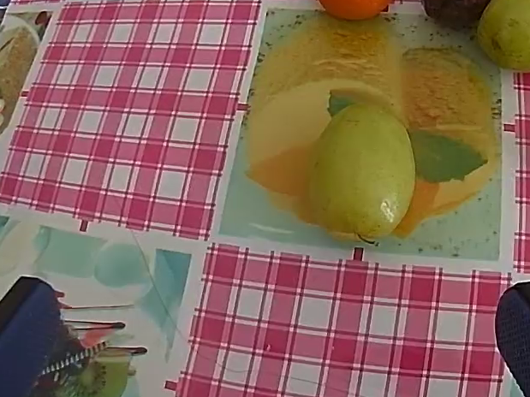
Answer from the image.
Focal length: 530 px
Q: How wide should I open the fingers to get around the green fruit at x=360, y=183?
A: 3.8 cm
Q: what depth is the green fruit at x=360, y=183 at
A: 17.8 cm
